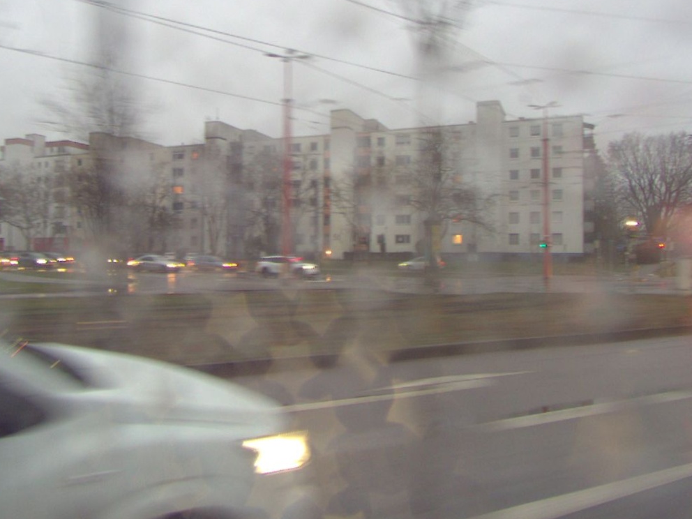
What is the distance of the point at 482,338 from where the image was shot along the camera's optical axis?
11065 mm

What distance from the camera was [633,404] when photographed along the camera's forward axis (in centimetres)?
729

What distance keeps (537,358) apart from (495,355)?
563 millimetres

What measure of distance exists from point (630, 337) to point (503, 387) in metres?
5.75

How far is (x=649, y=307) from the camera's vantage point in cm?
1682

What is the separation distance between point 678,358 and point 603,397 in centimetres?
346

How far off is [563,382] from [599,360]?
163 centimetres

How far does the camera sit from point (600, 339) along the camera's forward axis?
39.9ft

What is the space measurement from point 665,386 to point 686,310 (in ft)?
28.7

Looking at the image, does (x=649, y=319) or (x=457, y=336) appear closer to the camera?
(x=457, y=336)

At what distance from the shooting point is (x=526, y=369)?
8744 mm

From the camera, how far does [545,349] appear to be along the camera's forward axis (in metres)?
11.2

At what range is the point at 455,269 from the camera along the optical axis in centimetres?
1148

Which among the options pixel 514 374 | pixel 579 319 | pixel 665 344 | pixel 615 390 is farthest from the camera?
pixel 579 319

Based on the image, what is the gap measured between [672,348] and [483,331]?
2.77 m

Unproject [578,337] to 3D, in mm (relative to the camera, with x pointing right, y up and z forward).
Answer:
(3749, -1237, 12223)

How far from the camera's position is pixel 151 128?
20.9 metres

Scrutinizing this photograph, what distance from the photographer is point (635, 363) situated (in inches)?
380

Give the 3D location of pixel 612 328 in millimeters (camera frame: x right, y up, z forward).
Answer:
(4556, -1151, 13022)

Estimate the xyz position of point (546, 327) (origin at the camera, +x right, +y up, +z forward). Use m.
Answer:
(3.26, -1.09, 12.27)

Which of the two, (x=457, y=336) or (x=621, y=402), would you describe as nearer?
(x=621, y=402)

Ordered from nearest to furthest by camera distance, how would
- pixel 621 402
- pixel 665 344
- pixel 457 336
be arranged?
pixel 621 402 < pixel 457 336 < pixel 665 344
